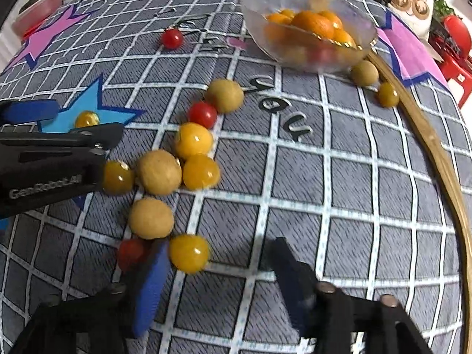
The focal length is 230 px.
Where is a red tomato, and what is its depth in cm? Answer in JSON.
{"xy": [203, 113], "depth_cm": 14.1}
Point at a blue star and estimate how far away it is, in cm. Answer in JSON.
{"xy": [89, 100], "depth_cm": 17.6}
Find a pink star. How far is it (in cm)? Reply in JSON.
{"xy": [56, 28], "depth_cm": 27.0}
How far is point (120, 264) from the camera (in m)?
0.115
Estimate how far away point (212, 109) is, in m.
0.144
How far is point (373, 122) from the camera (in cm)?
15.2
